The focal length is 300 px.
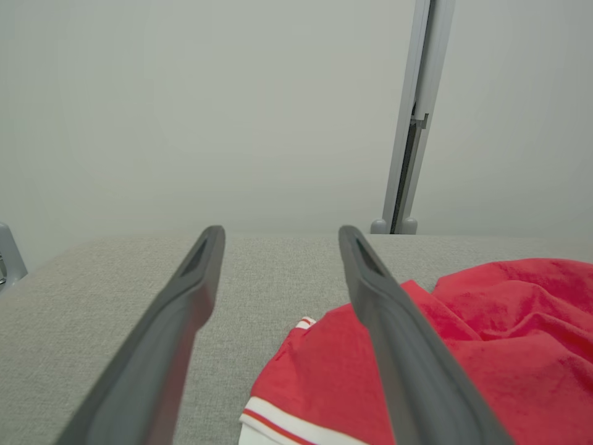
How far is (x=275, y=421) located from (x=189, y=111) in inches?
26.62

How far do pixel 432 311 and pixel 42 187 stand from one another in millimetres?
968

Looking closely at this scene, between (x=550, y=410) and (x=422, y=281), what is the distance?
17.3cm

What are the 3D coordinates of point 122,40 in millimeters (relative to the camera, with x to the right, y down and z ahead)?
(-369, -388, 625)

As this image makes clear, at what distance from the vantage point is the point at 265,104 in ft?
2.25

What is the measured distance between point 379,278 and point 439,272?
32.2 cm

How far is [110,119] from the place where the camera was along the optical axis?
2.278 feet

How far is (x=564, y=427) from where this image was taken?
164 millimetres

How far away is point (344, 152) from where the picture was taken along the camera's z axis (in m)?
0.73

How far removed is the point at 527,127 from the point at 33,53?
1149mm

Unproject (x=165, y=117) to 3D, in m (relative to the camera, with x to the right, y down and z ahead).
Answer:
(-0.306, -0.246, 0.696)

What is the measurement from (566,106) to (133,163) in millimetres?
1054

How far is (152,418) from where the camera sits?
5.2 centimetres

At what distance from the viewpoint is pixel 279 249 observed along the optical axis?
41.1cm

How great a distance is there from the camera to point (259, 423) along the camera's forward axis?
0.609 feet

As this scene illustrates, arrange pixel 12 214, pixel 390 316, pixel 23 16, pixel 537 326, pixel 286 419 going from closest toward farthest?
pixel 390 316 < pixel 286 419 < pixel 537 326 < pixel 23 16 < pixel 12 214

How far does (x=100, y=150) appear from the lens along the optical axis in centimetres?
72.6

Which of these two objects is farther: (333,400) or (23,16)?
(23,16)

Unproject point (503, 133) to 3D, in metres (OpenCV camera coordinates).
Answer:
(0.499, -0.216, 0.723)

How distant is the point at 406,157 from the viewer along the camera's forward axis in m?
0.78

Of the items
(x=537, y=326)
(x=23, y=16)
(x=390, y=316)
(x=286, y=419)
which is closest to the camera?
(x=390, y=316)

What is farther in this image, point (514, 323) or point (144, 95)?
point (144, 95)

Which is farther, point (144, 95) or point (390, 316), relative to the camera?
point (144, 95)
